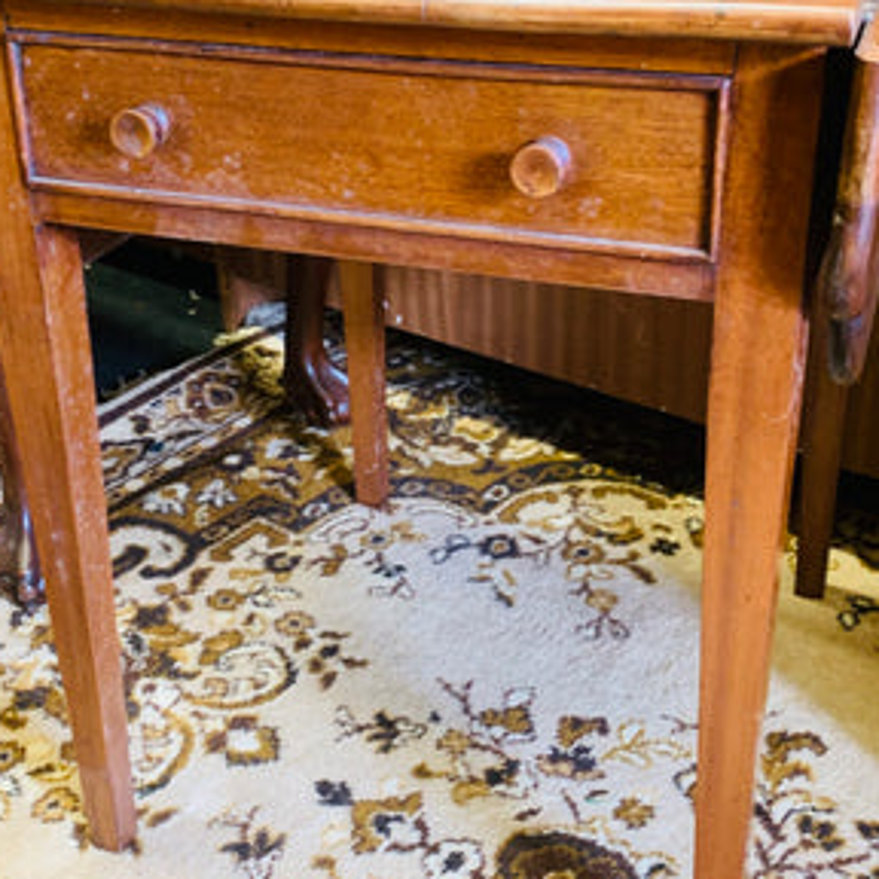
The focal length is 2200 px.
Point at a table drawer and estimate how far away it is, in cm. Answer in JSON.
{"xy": [379, 141], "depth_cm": 136.2}
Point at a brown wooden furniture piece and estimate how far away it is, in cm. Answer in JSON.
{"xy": [447, 154], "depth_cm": 134.8}
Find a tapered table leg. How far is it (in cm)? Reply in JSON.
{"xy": [749, 492], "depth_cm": 137.3}
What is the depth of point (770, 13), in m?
1.230
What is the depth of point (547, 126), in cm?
131.7
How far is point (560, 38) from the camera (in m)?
1.289
